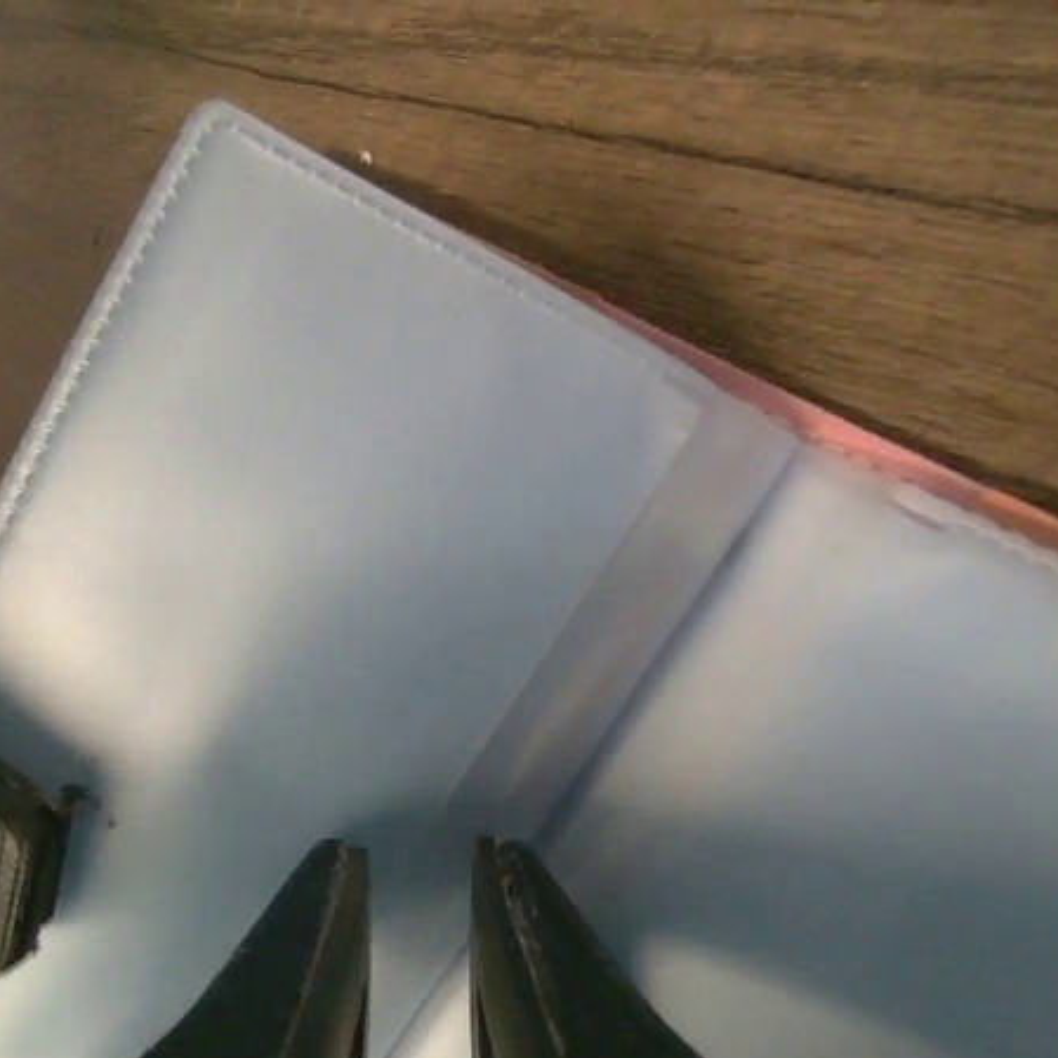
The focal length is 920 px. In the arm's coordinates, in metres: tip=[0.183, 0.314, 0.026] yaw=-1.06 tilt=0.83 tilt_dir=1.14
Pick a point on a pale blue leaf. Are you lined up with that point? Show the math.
Pale blue leaf: pixel (366, 521)
Going straight down, the gripper lands at: (420, 897)
Error right in the image ≈ 0.005 m, ignoring height (the point only appears left of the landing spot because of the viewpoint)
Error up in the image ≈ 0.035 m
Image right, in the arm's axes = (cos(yaw), sin(yaw)) = (cos(-1.06), sin(-1.06)) = (0.489, -0.872)
Image up, in the arm's axes = (-sin(yaw), cos(yaw)) = (0.872, 0.489)
Move = error right × image right + error up × image up = 0.005 × (0.489, -0.872) + 0.035 × (0.872, 0.489) = (0.033, 0.013) m
Target = tip + move = (0.183, 0.314) + (0.033, 0.013) = (0.216, 0.327) m
Length of the move = √(0.033² + 0.013²) = 0.035 m
Lined up (within 0.02 m)? 0.035 ≥ 0.02, so no
